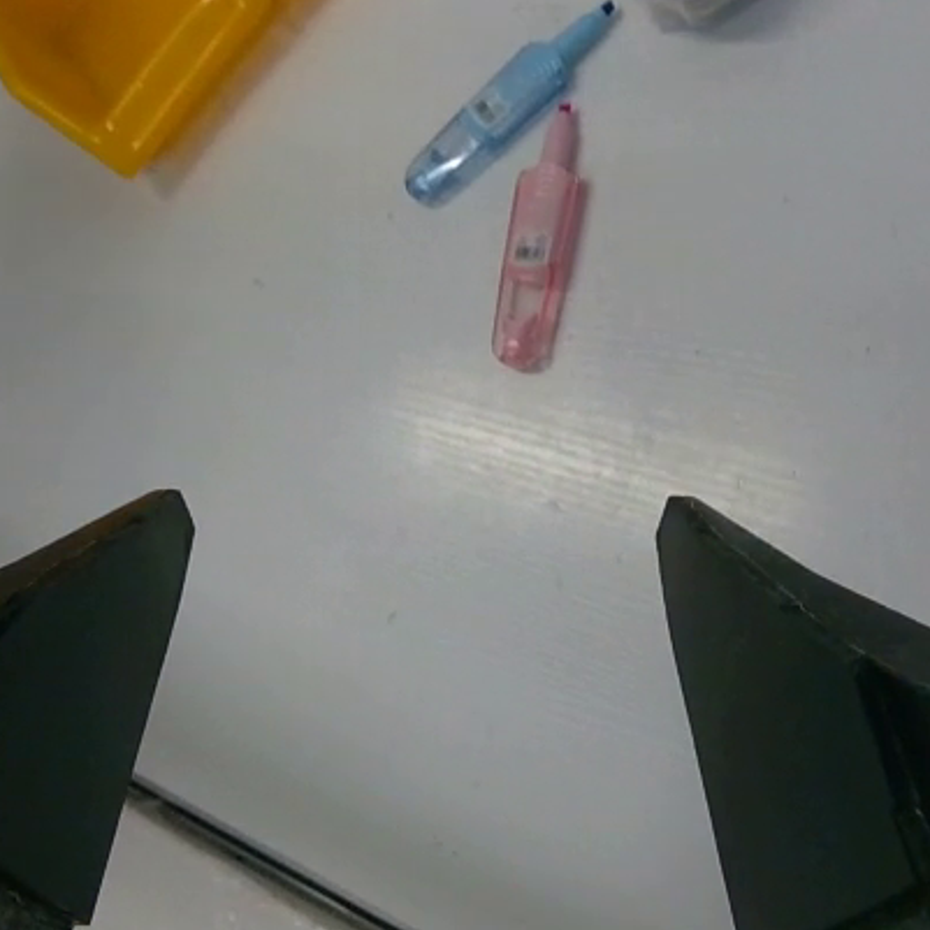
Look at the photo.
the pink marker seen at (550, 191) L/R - Right
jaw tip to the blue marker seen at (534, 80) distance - 28.4 cm
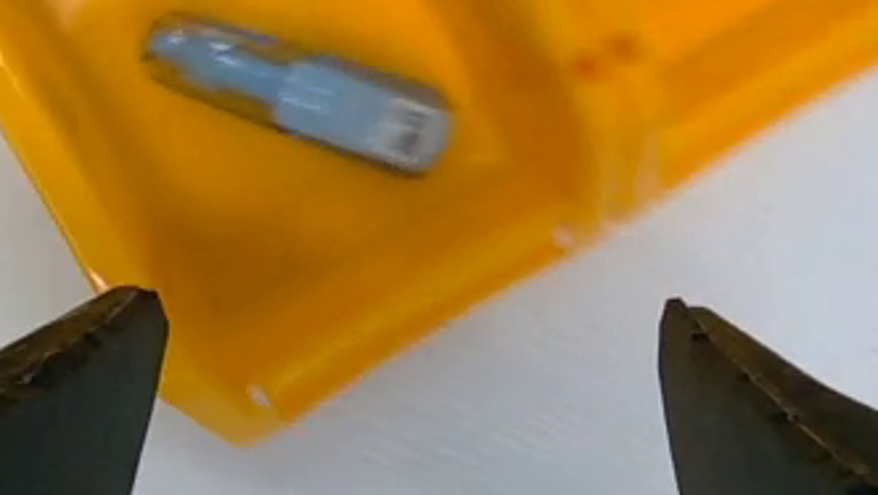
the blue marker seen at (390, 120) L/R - Left
